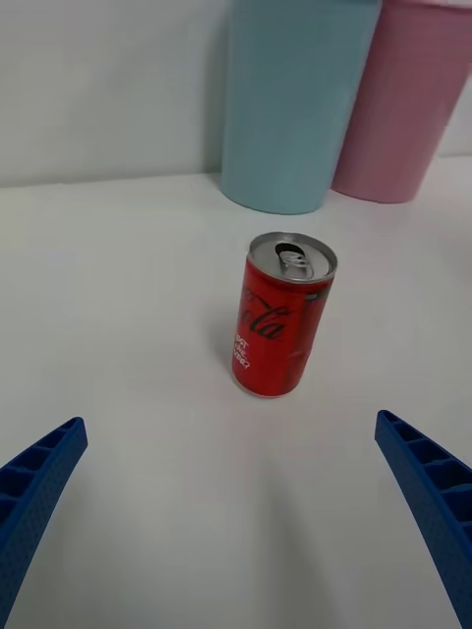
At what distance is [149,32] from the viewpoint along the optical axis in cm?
43.7

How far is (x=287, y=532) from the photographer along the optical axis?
19.6 centimetres

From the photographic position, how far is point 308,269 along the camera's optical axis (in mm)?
216

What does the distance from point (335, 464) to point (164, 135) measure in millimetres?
465

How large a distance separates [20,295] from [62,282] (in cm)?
3.6

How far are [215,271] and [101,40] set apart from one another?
0.972ft

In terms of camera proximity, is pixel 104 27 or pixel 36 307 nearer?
pixel 36 307

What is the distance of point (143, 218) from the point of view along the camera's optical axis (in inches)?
17.94

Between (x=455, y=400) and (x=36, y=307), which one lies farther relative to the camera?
(x=36, y=307)

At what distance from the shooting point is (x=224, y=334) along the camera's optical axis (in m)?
0.312

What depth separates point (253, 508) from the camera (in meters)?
0.204

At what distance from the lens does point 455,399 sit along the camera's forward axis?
275 mm

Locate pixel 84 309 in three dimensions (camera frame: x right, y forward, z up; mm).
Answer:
(-125, 322, 6)

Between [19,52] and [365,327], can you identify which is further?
[19,52]

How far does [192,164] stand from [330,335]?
1.187 feet

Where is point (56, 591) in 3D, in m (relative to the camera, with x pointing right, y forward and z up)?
(-0.078, 0.168, -0.121)

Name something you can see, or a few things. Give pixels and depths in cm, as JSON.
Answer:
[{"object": "can", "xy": [283, 314], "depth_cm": 21.7}]

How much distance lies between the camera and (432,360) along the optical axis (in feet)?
1.003
